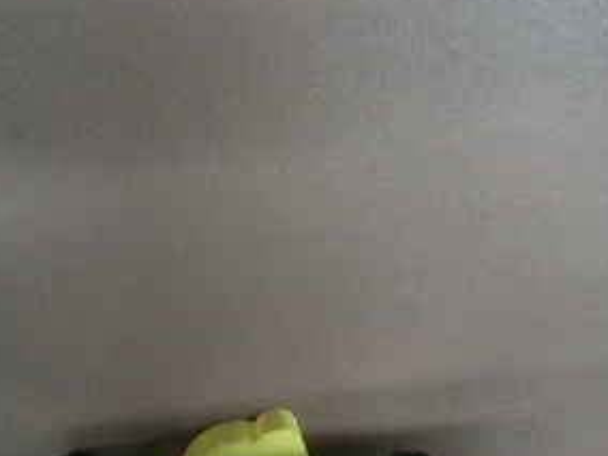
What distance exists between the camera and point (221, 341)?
0.152 meters

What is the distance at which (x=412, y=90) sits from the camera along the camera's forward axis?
14.1 centimetres

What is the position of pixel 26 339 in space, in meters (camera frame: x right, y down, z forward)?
(-0.050, 0.020, 0.149)

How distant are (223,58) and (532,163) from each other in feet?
0.187

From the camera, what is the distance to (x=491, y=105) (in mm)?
143

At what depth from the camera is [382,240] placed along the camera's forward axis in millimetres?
149

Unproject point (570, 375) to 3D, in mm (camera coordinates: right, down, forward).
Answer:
(51, 28, 159)

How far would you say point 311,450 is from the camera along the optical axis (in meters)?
0.160

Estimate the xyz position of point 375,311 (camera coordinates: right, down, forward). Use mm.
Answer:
(13, 15, 153)

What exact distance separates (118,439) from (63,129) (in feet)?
0.193

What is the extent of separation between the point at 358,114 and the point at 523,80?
1.15 inches

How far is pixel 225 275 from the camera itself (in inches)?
5.85

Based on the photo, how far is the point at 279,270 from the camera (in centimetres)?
14.9

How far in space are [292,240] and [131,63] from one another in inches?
1.62

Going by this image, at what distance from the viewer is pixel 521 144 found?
0.478 ft

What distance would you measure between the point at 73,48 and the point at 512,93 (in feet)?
0.245

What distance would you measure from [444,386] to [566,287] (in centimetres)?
2.9

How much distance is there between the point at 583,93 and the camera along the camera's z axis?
0.144m
